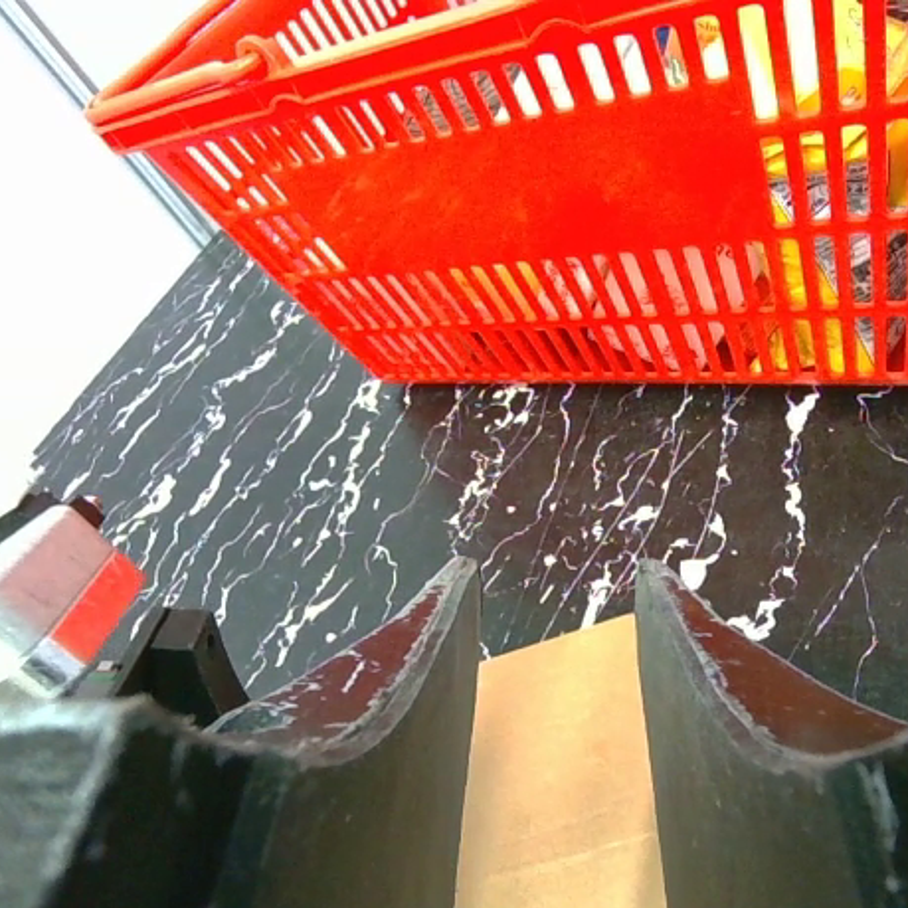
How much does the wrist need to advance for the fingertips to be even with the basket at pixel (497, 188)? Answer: 25.4 centimetres forward.
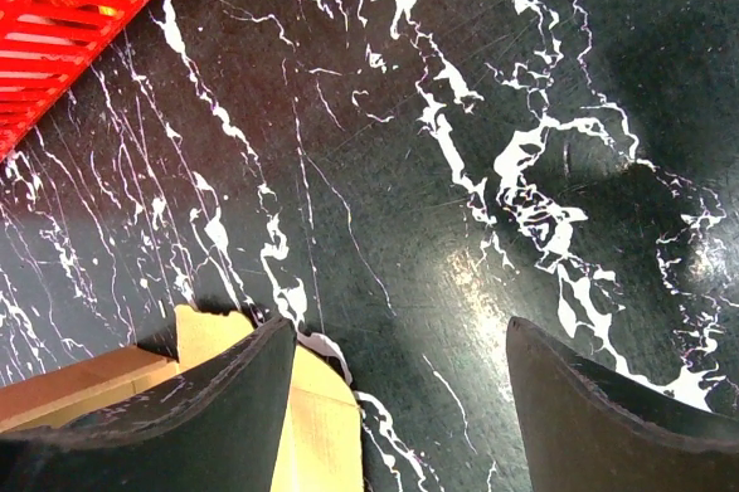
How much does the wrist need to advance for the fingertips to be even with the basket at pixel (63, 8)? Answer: 15.5 centimetres forward.
